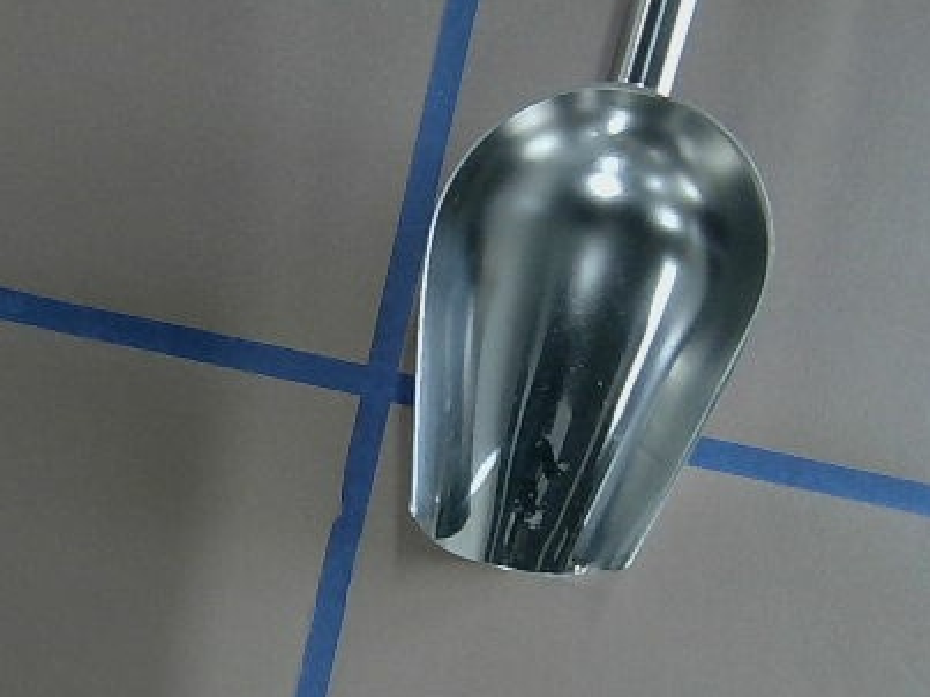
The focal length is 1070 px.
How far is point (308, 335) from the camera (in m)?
0.336
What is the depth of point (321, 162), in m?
0.335
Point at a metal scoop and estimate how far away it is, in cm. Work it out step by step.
Position in the image: (598, 248)
Endpoints: (454, 178), (767, 256)
Size in the image = √((767 − 454)² + (256 − 178)²) = 323 px
Real size ≈ 9.0 cm
Depth = focal length × real size / size in the image = 1070 × 9.0 / 323 = 29.8 cm
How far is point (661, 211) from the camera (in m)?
0.297
